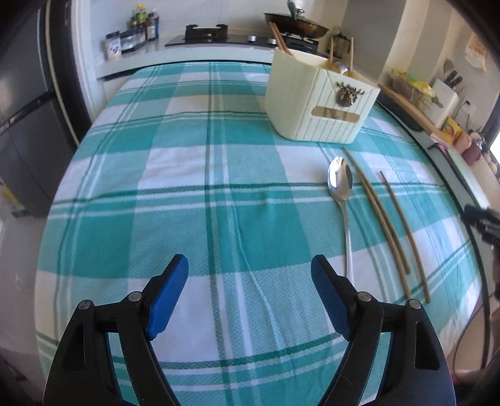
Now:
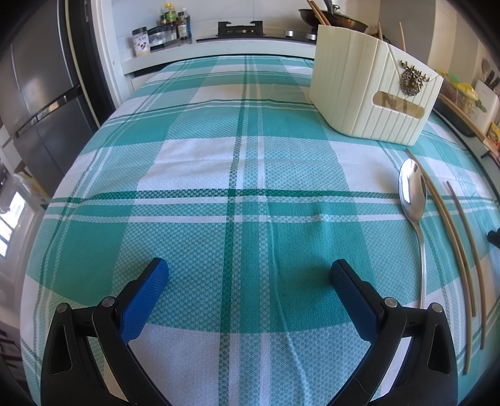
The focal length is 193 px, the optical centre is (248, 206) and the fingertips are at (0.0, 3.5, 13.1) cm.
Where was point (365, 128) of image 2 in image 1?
[305, 133]
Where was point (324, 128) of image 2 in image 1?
[273, 135]
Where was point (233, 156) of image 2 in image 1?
[205, 161]
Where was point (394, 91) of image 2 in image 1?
[330, 105]
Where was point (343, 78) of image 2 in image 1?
[288, 97]
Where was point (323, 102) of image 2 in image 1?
[273, 114]
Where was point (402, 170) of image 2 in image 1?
[330, 165]
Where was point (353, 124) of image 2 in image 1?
[295, 131]
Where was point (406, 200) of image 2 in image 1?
[334, 187]
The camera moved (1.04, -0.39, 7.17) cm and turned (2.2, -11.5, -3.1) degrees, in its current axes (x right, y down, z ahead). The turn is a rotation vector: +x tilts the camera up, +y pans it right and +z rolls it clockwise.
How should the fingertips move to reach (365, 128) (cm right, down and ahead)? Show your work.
Same point in image 1: (305, 133)
Lens distortion: too large to triangulate
Depth ≈ 18.3 cm
Right of the camera ≈ 13.7 cm
Down from the camera ≈ -9.2 cm
Offset = (right, down, depth) - fingertips = (13.7, -9.2, 18.3) - (0.0, 3.5, 13.1) = (13.7, -12.7, 5.2) cm
Is that point where the fingertips would close? no
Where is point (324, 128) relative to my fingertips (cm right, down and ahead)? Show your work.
Same point in image 1: (273, 135)
Lens distortion: too large to triangulate
Depth ≈ 20.3 cm
Right of the camera ≈ 9.0 cm
Down from the camera ≈ -9.3 cm
Offset = (right, down, depth) - fingertips = (9.0, -9.3, 20.3) - (0.0, 3.5, 13.1) = (9.0, -12.8, 7.2) cm
Is that point where the fingertips would close? no
